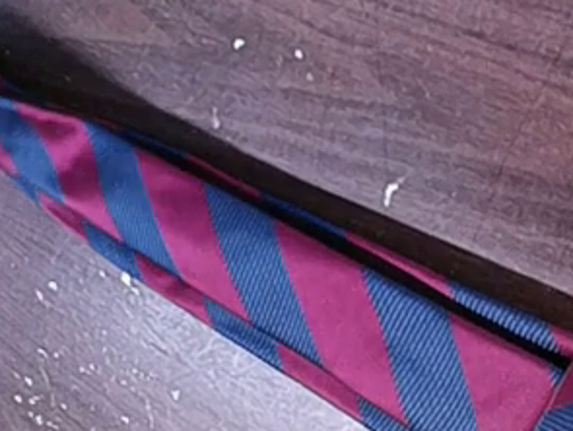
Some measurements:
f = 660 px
Am I right that the surface at (294, 206) is closer to the camera than the surface at (507, 206), or not? Format: JSON Answer: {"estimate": false}
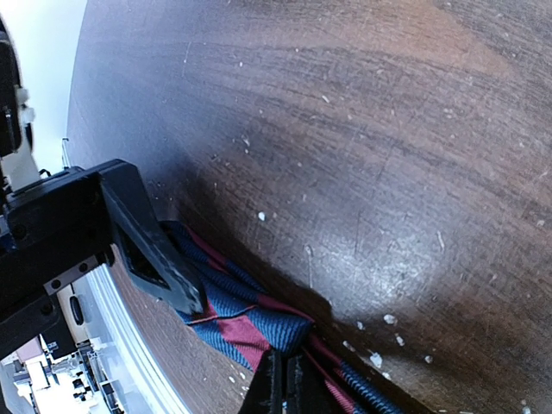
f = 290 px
Am I right that the surface at (394, 260) is closer to the camera than the surface at (264, 274), or not? Format: JSON Answer: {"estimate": true}
